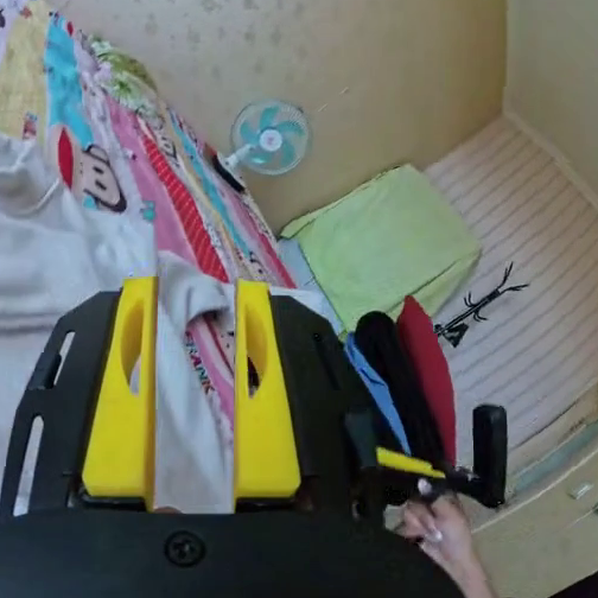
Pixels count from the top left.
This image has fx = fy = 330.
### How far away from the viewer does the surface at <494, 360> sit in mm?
Around 2289 millimetres.

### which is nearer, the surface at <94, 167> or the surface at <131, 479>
The surface at <131, 479> is closer.

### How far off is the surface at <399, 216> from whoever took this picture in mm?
I'd say 2326 millimetres.

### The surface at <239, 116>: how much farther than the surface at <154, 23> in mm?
The gap is 412 millimetres.

